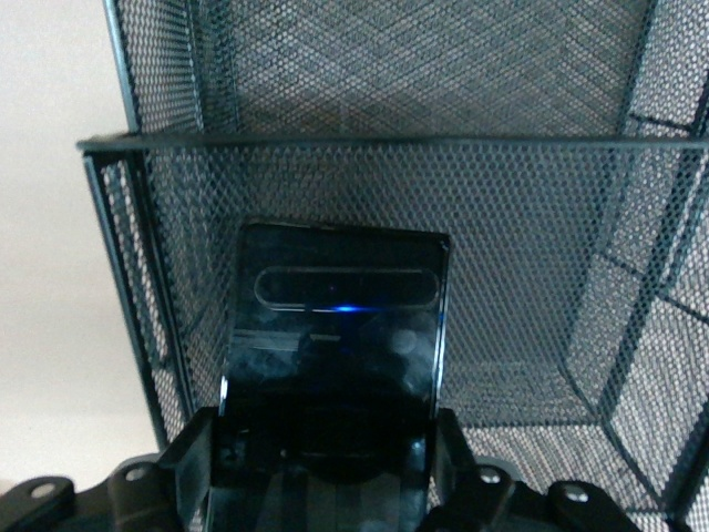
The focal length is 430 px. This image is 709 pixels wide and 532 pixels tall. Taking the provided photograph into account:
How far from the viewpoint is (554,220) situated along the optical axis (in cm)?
28.6

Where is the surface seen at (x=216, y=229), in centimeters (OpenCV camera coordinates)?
(-7.1, -1.9, 21.7)

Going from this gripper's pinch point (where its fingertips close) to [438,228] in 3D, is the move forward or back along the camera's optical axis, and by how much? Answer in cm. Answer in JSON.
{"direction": "forward", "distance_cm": 12.3}

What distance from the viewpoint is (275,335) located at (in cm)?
13.6

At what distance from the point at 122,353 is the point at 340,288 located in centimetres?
25.7

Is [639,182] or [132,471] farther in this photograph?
[639,182]

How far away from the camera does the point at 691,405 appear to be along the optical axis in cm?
20.9

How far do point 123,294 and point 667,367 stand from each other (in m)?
0.26

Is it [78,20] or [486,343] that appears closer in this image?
[78,20]

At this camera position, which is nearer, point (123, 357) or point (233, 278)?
point (233, 278)

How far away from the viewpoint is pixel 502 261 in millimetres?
297

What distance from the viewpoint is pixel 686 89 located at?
21.9 cm

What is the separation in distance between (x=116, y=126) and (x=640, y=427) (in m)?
0.35

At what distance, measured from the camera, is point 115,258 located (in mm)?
137

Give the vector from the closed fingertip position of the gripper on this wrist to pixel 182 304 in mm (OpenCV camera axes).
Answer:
(-61, -45, 11)

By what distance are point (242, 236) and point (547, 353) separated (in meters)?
0.28

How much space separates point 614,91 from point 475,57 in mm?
89

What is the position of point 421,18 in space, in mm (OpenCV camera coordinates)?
(36, -139, 237)

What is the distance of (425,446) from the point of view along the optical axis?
13.8 centimetres

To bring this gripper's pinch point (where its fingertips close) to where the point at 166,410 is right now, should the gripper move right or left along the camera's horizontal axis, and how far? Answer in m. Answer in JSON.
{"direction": "left", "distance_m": 0.065}

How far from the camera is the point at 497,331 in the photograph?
0.32 metres

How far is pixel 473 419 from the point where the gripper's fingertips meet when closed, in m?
0.20

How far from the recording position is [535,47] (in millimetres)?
245

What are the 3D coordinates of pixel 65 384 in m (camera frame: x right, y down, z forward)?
(-0.225, 0.090, 0.328)

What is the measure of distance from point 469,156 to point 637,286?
12.7cm

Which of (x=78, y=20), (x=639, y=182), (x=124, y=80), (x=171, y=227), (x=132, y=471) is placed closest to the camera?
(x=132, y=471)

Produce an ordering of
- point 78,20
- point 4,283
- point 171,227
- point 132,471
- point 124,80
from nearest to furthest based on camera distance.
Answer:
point 132,471 < point 124,80 < point 171,227 < point 78,20 < point 4,283
